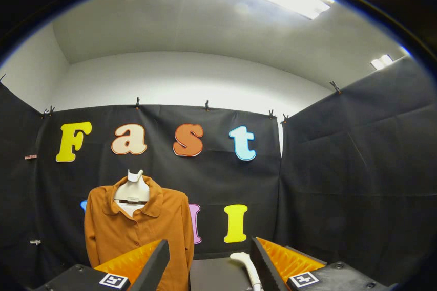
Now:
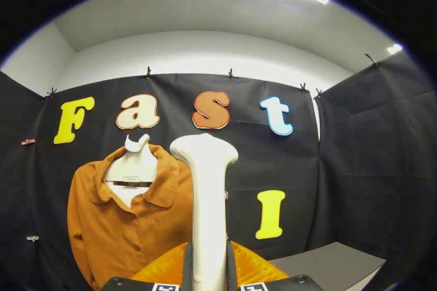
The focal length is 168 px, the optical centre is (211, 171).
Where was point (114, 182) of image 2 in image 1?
[120, 201]
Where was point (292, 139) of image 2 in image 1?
[255, 162]
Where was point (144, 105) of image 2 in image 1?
[134, 134]
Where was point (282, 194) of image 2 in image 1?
[245, 207]
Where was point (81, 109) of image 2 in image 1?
[80, 132]
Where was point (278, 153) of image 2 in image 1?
[243, 175]
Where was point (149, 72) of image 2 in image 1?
[138, 102]
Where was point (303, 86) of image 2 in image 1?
[271, 113]
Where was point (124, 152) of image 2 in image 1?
[126, 180]
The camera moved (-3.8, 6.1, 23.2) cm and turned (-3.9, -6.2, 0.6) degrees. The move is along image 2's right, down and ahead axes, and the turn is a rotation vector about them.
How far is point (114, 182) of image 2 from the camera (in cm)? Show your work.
Match in image 1: (120, 201)
Lens distortion: too large to triangulate
Depth ~ 36.6 cm
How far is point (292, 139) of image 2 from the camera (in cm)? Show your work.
Match in image 1: (255, 162)
Lens distortion: too large to triangulate
Depth ~ 86.9 cm
